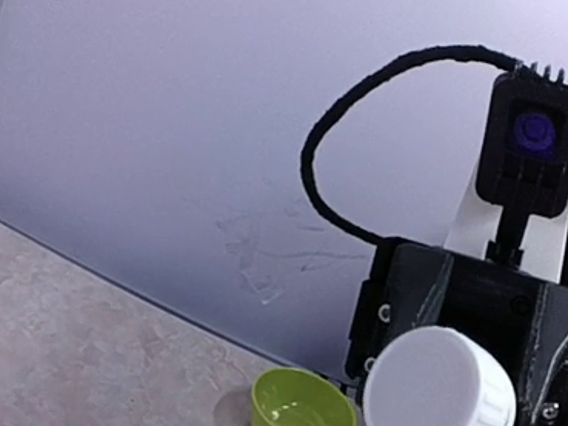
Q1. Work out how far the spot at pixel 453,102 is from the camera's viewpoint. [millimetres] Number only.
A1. 605

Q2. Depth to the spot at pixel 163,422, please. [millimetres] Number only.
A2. 496

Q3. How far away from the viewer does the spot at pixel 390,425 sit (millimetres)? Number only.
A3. 105

